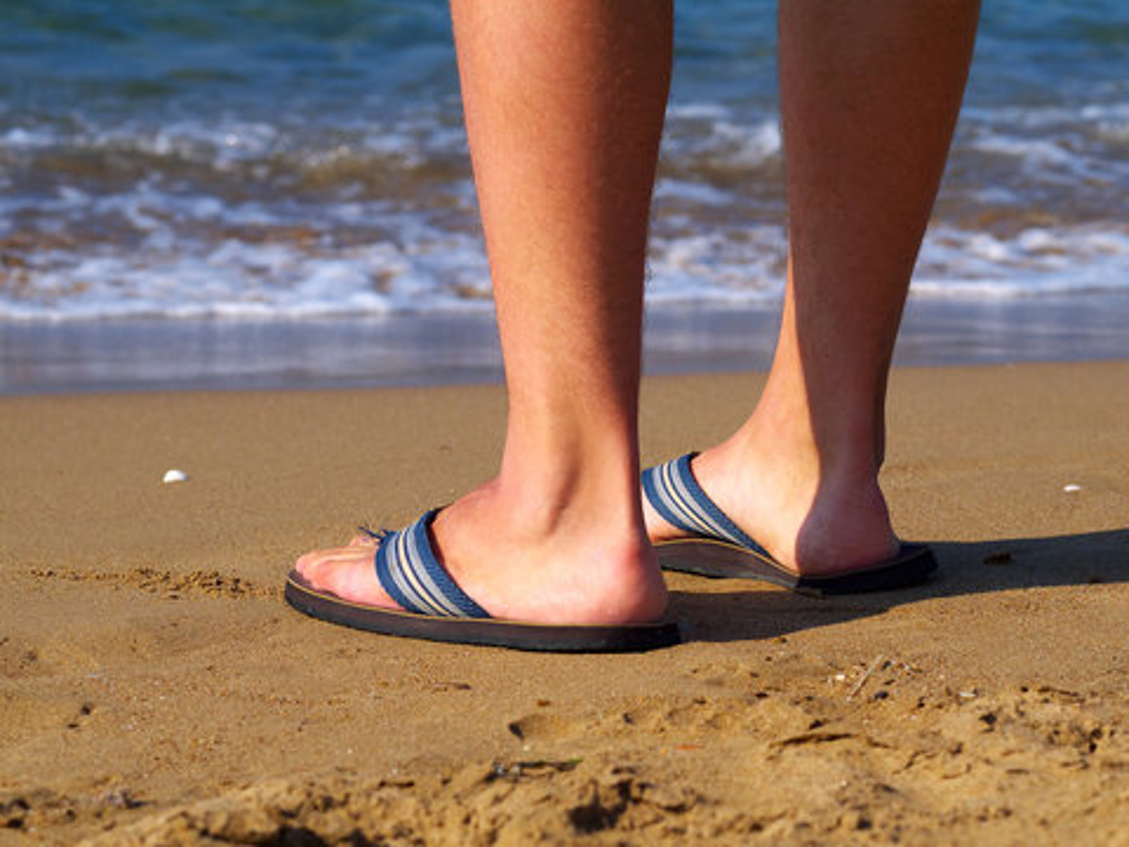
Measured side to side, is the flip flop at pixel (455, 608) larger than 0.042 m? yes
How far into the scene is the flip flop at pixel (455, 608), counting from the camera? 1.61 m
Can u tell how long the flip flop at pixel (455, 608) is 0.26 m
